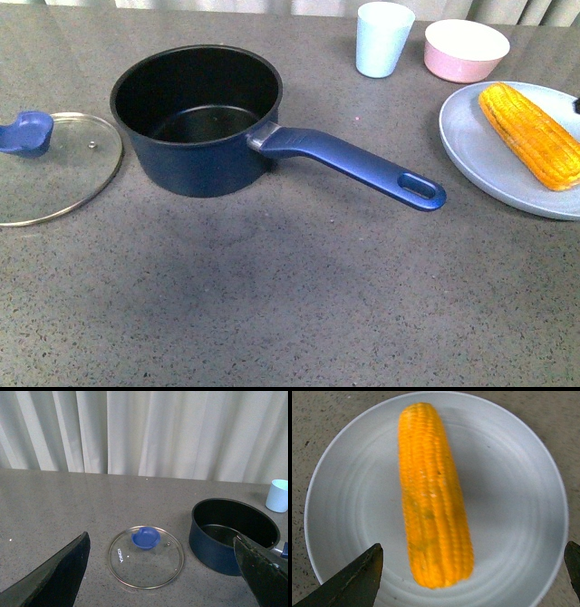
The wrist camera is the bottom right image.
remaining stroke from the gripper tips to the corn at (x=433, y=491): 6.8 centimeters.
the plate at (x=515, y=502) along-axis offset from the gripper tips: 10.3 centimeters.
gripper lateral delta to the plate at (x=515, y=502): Right: 4.9 centimeters.
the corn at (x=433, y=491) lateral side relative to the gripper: Left.
